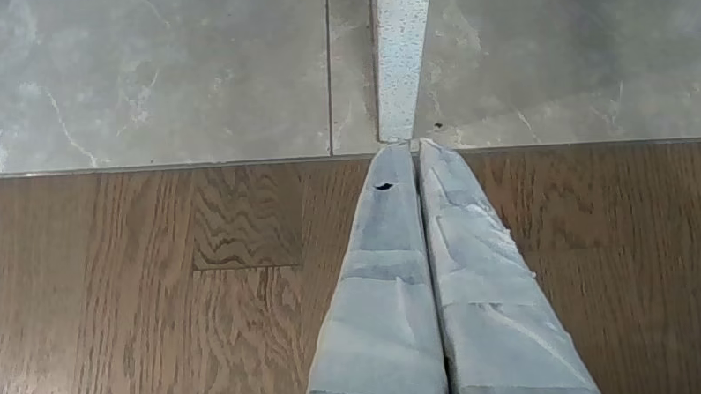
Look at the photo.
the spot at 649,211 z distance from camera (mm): 682
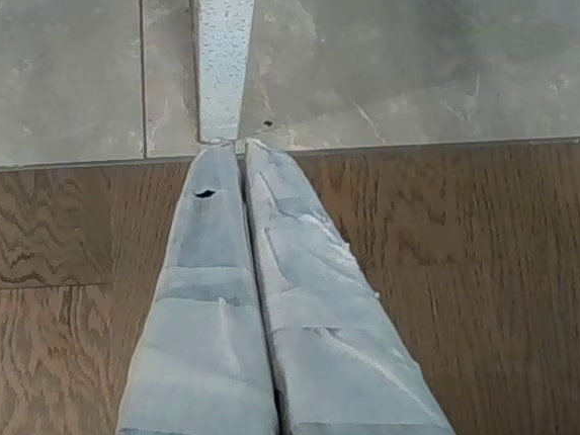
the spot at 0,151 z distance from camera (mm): 679
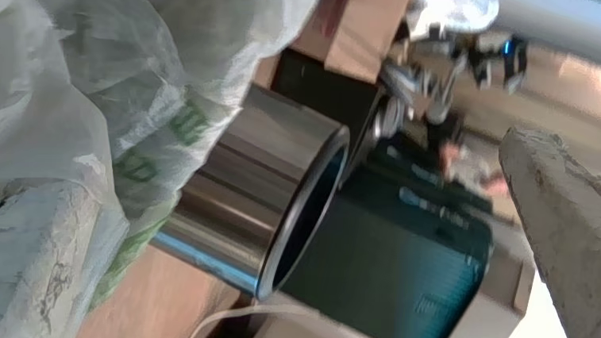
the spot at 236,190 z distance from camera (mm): 498
